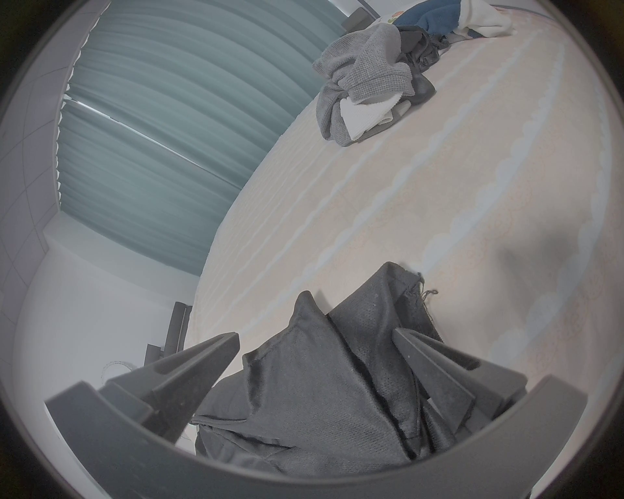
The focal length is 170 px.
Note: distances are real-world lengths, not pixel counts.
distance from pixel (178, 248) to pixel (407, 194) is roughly 102.4 inches
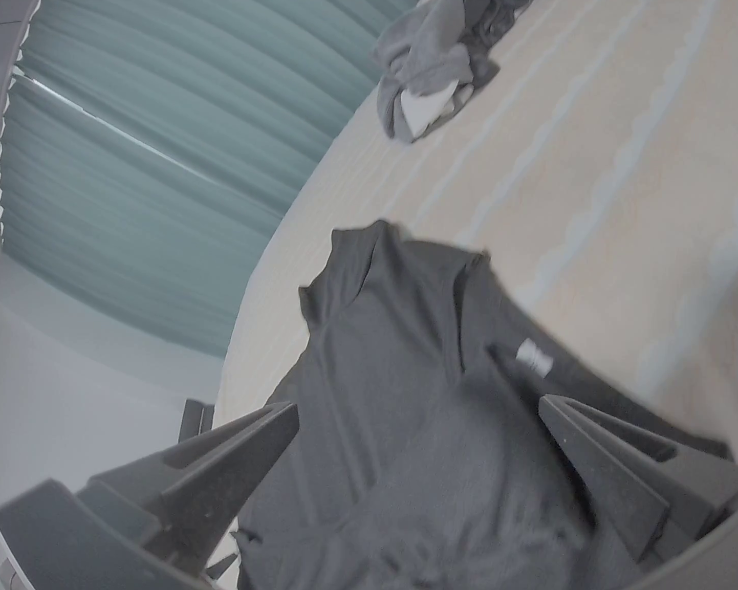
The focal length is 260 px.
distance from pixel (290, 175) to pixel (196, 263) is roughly 40.2 inches
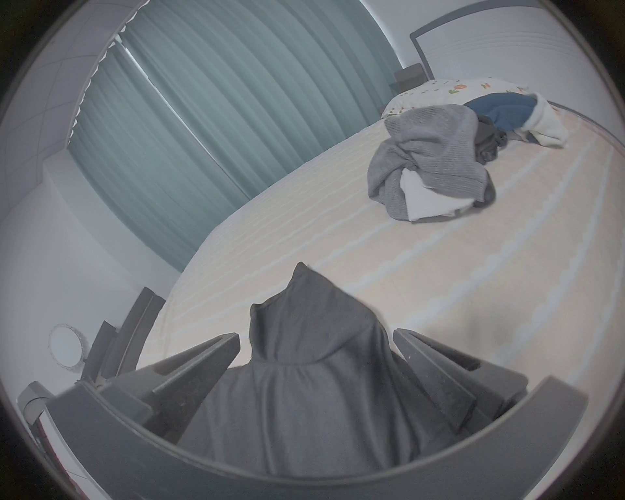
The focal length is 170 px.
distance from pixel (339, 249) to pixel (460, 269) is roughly 7.1 inches
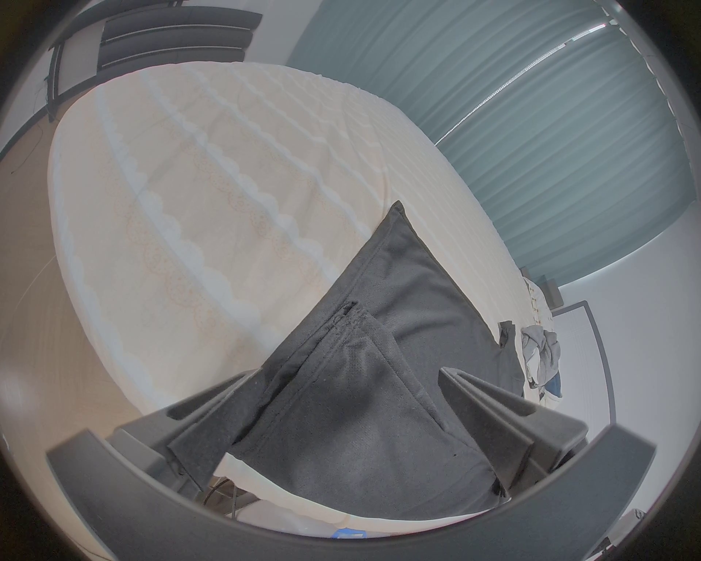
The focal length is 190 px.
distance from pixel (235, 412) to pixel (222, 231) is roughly 4.7 inches
